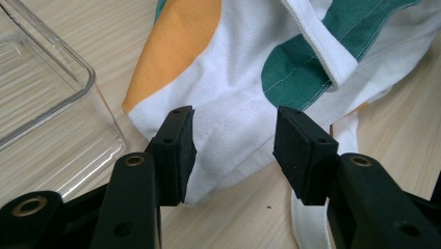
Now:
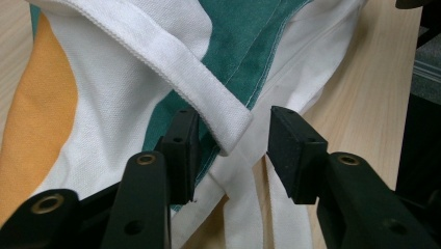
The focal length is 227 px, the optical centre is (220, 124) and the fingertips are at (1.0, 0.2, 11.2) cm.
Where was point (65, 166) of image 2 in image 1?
[197, 71]
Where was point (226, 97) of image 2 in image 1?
[337, 46]
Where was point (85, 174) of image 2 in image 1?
[213, 81]
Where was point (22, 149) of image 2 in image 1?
[163, 52]
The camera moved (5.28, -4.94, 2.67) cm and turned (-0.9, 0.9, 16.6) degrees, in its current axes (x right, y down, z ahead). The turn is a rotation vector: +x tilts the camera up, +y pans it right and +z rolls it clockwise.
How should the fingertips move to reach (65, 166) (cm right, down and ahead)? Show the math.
In image 1: (197, 71)
Lens distortion: small
Corrected for the turn = (197, 71) rotated by (0.9, -0.9, -16.6) degrees = (179, 77)
Parallax in x = 179 - 65 = 114 px
Pixels from centre = 179 - 220 = -41 px
Depth = (focal length · move right - pixels from centre · move ahead) / parallax = (227 · 5.28 - (-41) · 2.67) / 114 = (1198.56 - (-109.47)) / 114 = 1308.03 / 114 = 11.5 cm
Right of the camera ≈ -8.0 cm
Down from the camera ≈ 2.2 cm
From the fingertips = (right, down, depth) - fingertips = (-8.0, 2.2, 11.5) - (1.0, 0.2, 11.2) = (-9.0, 2.0, 0.3) cm
Is that point where the fingertips would close? no
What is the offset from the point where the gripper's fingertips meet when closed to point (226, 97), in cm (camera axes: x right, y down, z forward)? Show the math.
In image 1: (337, 46)
Lens distortion: small
Corrected for the turn = (337, 46) rotated by (0.9, -0.9, -16.6) degrees = (306, 13)
Parallax in y = 13 - 97 = -84 px
Pixels from centre = 13 - 124 = -111 px
Depth = (focal length · move down - pixels from centre · move ahead) / parallax = (227 · (-4.94) - (-111) · 2.67) / (-84) = (-1121.38 - (-296.37)) / (-84) = -825.01 / (-84) = 9.8 cm
Right of the camera = (x - centre x) · depth / focal length = (226 - 220) · 9.8 / 227 = 0.3 cm
Down from the camera = (y - centre y) · depth / focal length = (97 - 124) · 9.8 / 227 = -1.2 cm
From the fingertips = (right, down, depth) - fingertips = (0.3, -1.2, 9.8) - (1.0, 0.2, 11.2) = (-0.7, -1.4, -1.4) cm
Is that point where the fingertips would close? maybe
